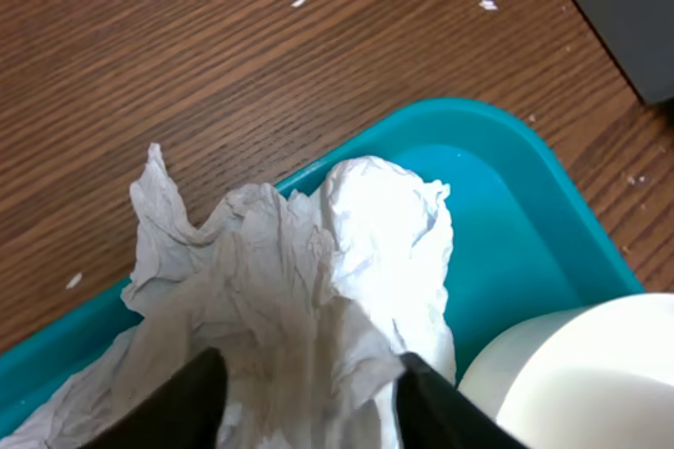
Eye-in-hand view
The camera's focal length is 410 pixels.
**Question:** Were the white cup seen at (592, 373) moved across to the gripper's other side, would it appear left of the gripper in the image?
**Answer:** yes

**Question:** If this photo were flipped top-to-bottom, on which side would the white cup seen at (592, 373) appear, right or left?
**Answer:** right

